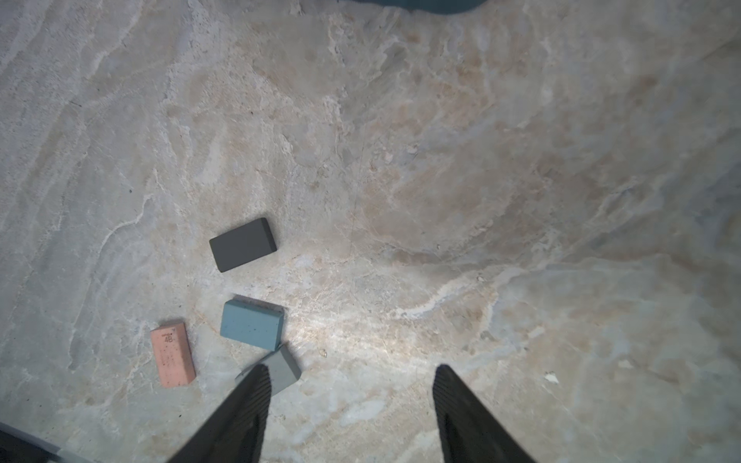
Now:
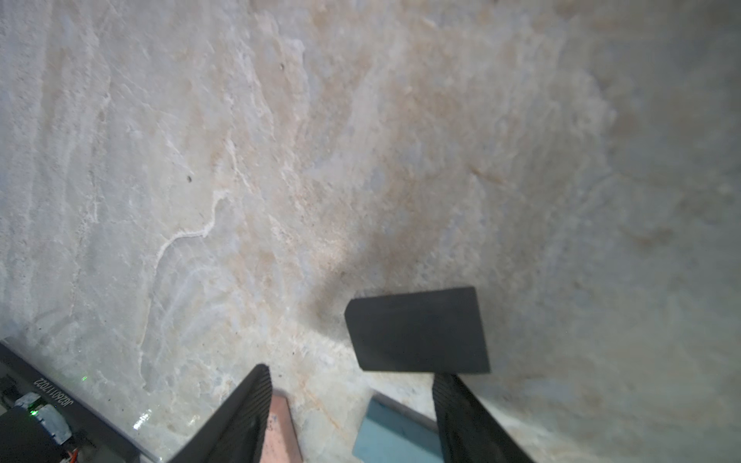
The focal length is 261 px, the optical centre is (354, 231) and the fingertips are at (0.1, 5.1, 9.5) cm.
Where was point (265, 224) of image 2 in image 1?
[172, 208]
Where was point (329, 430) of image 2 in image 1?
[211, 337]
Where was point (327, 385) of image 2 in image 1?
[208, 301]
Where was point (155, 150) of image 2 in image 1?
[111, 178]
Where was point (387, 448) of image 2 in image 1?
[237, 319]
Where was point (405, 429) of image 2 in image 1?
[246, 305]
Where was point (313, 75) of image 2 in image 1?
[193, 139]
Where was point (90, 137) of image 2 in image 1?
[68, 176]
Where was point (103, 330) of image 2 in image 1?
[41, 321]
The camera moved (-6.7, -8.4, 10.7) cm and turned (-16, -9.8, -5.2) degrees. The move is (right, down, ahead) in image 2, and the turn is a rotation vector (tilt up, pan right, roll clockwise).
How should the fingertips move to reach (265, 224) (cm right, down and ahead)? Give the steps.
In image 1: (172, 208)
Lens distortion: small
Corrected for the turn = (172, 208) rotated by (16, 9.8, 5.2) degrees = (228, 122)
Shift in y = 122 - 224 = -102 px
Pixels from centre = 122 - 231 = -109 px
Depth = (focal length * move down - pixels from centre * move ahead) / shift = (261 * (-8.4) - (-109) * 10.7) / (-102) = (-2192.4 - (-1166.3)) / (-102) = -1026.1 / (-102) = 10.1 cm
Right of the camera = (x - centre x) * depth / focal length = (265 - 354) * 10.1 / 261 = -3.4 cm
Down from the camera = (y - centre y) * depth / focal length = (224 - 231) * 10.1 / 261 = -0.3 cm
Offset = (right, down, depth) - fingertips = (-3.4, -0.3, 10.1) - (0.1, 5.1, 9.5) = (-3.5, -5.4, 0.6) cm
Would closing now pinch that exact spot? no
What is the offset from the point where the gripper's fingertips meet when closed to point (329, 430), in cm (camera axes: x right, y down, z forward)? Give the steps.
In image 1: (211, 337)
Lens distortion: small
Corrected for the turn = (211, 337) rotated by (16, 9.8, 5.2) degrees = (267, 245)
Shift in y = 245 - 430 = -185 px
Pixels from centre = 245 - 231 = 14 px
Depth = (focal length * move down - pixels from centre * move ahead) / shift = (261 * (-8.4) - 14 * 10.7) / (-185) = (-2192.4 - 149.8) / (-185) = -2342.2 / (-185) = 12.7 cm
Right of the camera ≈ -1.2 cm
Down from the camera ≈ 9.1 cm
Offset = (right, down, depth) - fingertips = (-1.2, 9.1, 12.7) - (0.1, 5.1, 9.5) = (-1.3, 4.0, 3.2) cm
Would closing now pinch that exact spot? no
